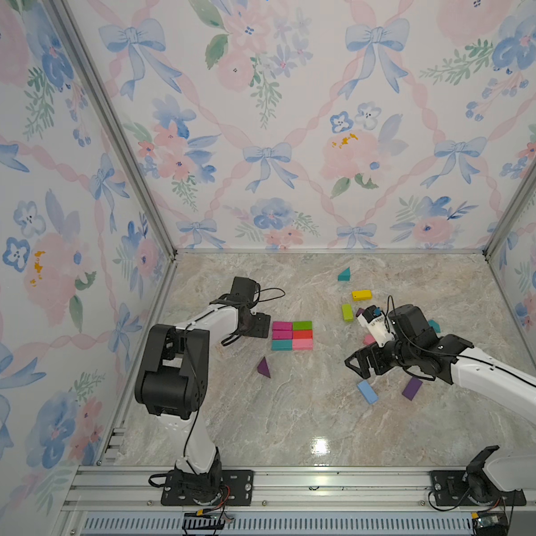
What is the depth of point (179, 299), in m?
1.100
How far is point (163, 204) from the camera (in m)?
1.115
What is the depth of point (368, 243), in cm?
125.1
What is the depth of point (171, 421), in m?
0.536
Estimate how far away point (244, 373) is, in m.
0.938
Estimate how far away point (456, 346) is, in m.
0.607
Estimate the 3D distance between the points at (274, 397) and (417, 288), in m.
0.595
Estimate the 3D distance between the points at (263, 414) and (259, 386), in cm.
8.0
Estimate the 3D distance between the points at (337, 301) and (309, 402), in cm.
34.5
